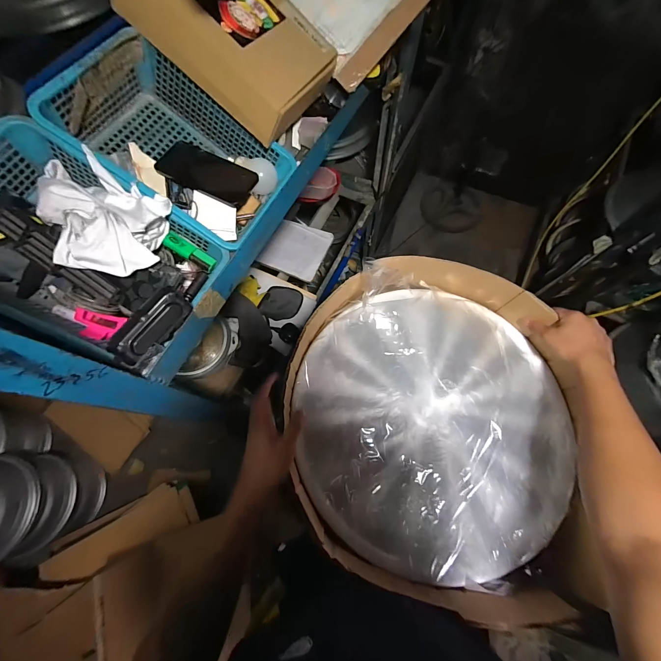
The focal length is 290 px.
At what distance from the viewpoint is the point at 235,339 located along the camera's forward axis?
2.821 ft

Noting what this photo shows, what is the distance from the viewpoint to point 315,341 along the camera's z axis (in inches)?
23.14

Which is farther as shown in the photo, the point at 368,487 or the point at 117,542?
the point at 117,542

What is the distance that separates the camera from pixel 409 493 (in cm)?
49.8

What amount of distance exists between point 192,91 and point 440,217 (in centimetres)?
216.3

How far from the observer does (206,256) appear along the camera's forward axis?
1.483 ft

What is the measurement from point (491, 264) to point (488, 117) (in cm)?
93.9

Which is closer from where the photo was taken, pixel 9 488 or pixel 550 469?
pixel 550 469

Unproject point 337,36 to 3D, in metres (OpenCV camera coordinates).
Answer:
(0.012, -0.554, 0.544)

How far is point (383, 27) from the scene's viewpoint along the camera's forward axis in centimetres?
53.1

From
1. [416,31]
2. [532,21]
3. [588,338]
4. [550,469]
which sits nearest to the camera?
[588,338]

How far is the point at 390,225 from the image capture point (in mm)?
2081

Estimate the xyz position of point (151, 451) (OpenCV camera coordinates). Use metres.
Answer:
(-0.971, 0.659, 1.573)

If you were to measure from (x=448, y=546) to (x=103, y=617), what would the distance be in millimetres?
1097

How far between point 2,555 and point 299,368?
1506 millimetres

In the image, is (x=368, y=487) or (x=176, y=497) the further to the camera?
(x=176, y=497)

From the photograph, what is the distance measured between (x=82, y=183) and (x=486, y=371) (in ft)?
2.439

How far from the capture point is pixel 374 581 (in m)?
0.393

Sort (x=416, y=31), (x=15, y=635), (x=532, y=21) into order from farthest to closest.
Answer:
(x=532, y=21) → (x=15, y=635) → (x=416, y=31)

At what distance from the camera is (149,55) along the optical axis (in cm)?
45.8

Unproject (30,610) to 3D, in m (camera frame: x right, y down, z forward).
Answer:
(-1.054, 0.983, 1.015)

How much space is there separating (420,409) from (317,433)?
0.195 meters

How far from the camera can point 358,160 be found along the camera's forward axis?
1584 millimetres
